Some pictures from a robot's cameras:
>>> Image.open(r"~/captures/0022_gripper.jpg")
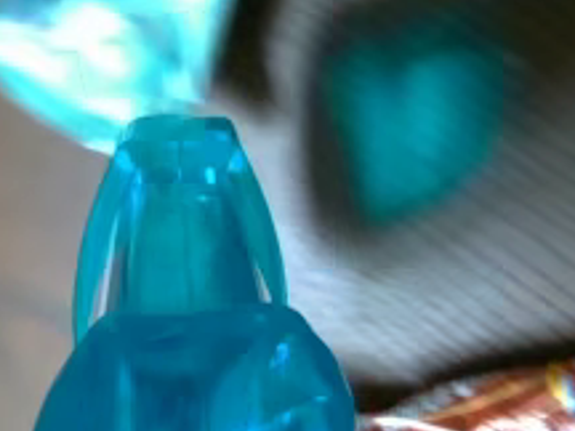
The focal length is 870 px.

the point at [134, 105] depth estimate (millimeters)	194
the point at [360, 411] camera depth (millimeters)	234
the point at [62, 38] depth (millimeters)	187
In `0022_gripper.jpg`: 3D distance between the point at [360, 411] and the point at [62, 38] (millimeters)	123
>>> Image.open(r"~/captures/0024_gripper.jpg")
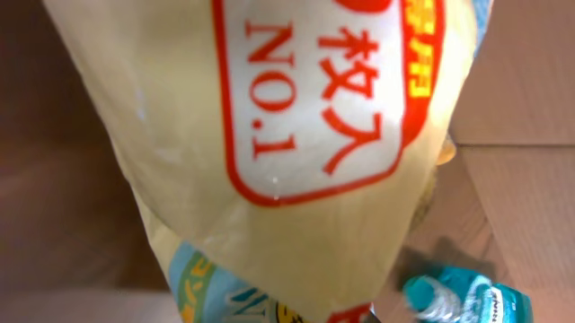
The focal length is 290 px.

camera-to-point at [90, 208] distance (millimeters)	136
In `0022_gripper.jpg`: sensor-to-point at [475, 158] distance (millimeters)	197
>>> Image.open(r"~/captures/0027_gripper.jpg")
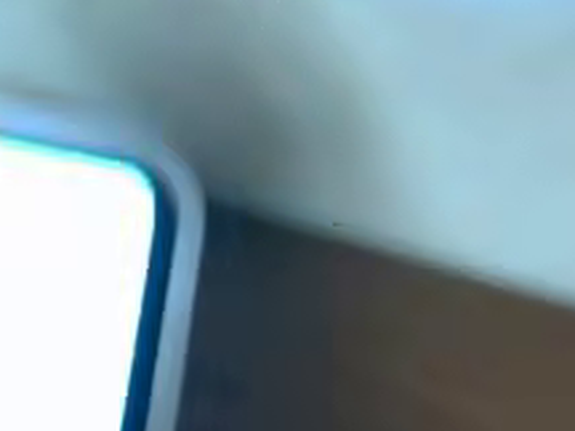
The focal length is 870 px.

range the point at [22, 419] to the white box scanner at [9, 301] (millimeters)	28
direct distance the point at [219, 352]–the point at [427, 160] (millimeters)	98
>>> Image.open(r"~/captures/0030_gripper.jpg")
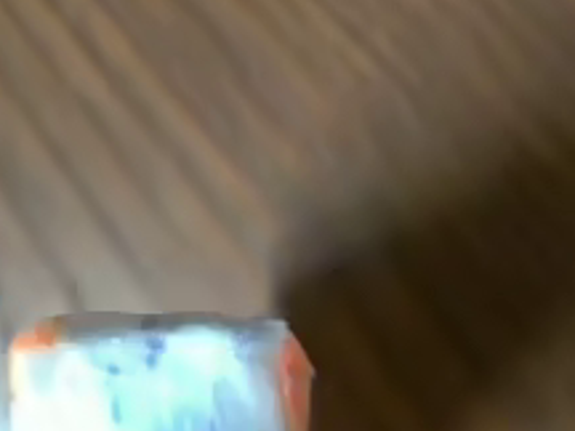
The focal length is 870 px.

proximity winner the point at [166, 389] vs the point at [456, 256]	point at [166, 389]
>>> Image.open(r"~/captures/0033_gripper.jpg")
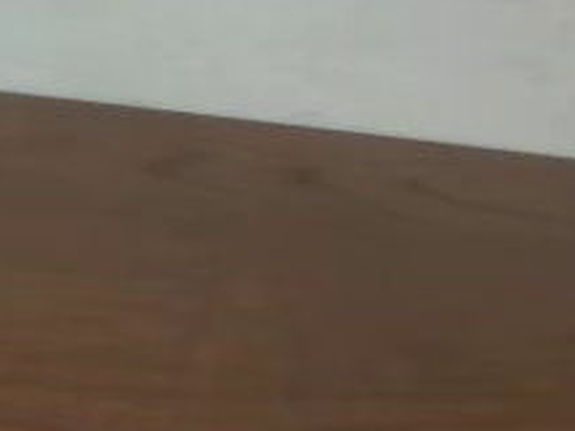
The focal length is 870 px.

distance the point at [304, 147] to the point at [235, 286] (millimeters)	183
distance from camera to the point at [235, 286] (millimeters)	436
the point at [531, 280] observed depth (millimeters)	499
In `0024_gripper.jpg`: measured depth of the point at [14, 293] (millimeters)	123
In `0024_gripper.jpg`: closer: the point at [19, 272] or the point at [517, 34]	point at [19, 272]
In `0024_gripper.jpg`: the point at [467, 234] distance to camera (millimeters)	305
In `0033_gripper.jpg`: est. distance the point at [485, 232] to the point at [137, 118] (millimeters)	240
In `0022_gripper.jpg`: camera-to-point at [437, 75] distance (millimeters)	194
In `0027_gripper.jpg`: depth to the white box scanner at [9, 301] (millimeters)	199
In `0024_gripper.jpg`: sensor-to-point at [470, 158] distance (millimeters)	293
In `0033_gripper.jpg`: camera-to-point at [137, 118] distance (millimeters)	592
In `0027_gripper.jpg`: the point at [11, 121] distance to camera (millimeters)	209
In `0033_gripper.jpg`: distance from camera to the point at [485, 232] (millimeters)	539
